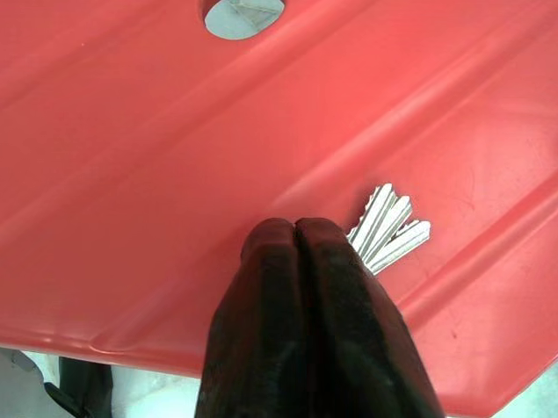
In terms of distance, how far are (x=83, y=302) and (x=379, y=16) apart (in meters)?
0.128

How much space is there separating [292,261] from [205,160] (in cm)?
5.3

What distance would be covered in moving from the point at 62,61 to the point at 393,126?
4.17 inches

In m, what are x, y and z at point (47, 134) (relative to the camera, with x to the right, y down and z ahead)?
(-0.070, -0.022, 0.106)

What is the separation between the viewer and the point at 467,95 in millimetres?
118

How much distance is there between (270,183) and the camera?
0.109 m

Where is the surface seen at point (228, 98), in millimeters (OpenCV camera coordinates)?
(-16, -34, 110)

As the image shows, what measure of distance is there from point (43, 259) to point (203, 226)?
47mm

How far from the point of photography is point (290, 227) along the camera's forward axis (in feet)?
0.283

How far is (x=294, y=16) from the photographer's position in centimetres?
11.3

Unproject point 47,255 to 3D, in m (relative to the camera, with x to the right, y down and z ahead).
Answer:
(-0.068, 0.014, 0.103)

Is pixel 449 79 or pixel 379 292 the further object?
pixel 449 79

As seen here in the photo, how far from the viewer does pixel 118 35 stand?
10.9 centimetres

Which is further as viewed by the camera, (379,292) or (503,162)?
(503,162)

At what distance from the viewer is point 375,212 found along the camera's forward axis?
107 mm

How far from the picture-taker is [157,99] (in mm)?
109

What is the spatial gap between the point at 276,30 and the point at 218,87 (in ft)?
0.088

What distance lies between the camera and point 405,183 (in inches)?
4.39

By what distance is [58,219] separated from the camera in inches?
4.11

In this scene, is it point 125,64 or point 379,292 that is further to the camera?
point 125,64
